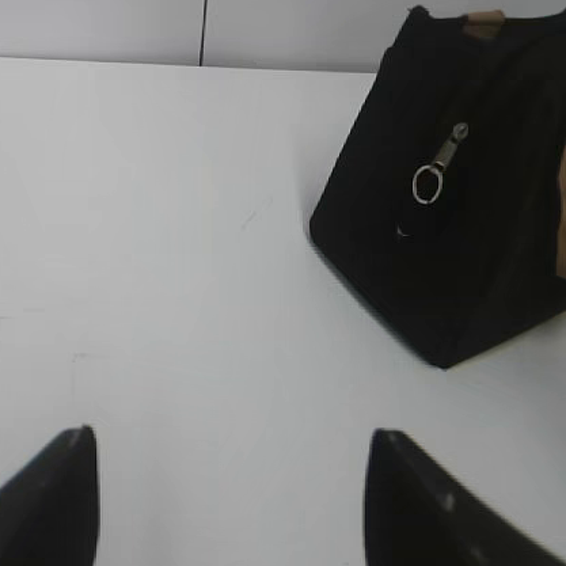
Distance from the fingertips to the zipper at x=433, y=168: 29.4cm.
